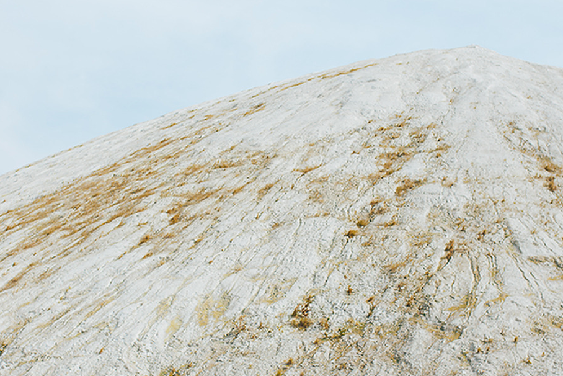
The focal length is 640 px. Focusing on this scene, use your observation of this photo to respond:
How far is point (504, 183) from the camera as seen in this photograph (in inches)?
1184

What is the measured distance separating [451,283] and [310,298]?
5.50 metres

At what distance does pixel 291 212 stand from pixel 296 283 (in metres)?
5.24

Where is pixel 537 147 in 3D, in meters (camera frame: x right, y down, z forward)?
(13.21, -2.08, 33.18)

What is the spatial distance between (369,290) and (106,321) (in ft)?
35.1

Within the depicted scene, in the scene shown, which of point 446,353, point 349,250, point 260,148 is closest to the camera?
point 446,353

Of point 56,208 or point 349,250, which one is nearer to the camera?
point 349,250

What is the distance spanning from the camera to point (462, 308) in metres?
23.6

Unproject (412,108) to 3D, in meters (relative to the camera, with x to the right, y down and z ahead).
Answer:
(7.95, -4.78, 39.01)

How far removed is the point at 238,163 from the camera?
3648 cm

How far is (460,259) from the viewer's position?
2579cm

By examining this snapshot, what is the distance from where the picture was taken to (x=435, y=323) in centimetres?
2319

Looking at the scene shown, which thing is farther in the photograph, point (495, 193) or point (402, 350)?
point (495, 193)

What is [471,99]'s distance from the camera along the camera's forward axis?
39054 mm

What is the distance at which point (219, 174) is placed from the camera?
35.8 m

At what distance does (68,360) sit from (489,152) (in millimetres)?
22189

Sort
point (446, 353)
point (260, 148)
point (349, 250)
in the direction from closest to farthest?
point (446, 353), point (349, 250), point (260, 148)

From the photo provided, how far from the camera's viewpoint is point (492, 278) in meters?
24.6

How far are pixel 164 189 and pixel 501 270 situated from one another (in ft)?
61.9

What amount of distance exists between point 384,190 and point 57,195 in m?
21.9

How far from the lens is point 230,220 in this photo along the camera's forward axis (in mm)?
30867

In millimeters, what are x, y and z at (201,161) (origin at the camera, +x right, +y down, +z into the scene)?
(-4806, -1563, 38074)
